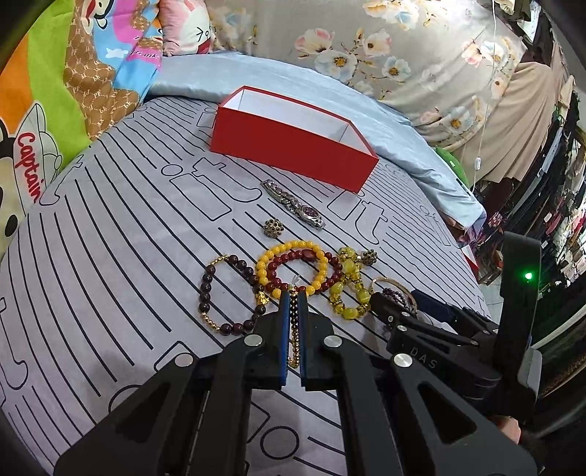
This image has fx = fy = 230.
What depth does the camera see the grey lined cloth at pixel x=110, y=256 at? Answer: 13.5 cm
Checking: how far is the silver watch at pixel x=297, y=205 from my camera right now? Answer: 25.2 cm
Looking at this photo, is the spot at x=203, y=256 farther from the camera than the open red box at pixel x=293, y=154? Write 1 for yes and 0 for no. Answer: 0
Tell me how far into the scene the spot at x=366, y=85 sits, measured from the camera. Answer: 102.2 cm
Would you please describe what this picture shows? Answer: A black robotic gripper reaches over a bed covered with a grey lined cloth, where beaded bracelets, a silver link band and other jewellery lie in front of an open red box with a white interior.
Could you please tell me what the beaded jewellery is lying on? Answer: The beaded jewellery is lying on a grey cloth with dark lines.
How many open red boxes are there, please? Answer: There is one open red box.
